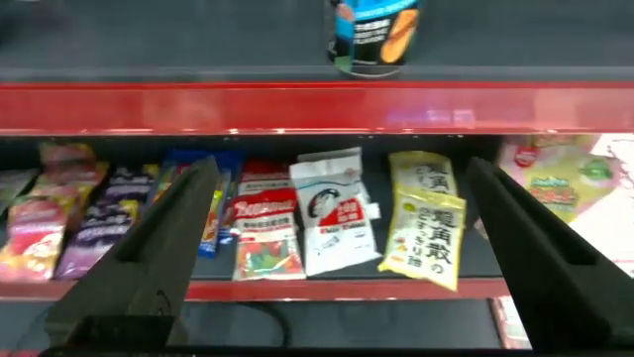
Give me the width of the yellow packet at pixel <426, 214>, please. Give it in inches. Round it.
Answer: 5 in
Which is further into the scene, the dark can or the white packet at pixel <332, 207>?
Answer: the white packet
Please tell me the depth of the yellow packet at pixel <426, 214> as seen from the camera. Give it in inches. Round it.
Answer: 25 in
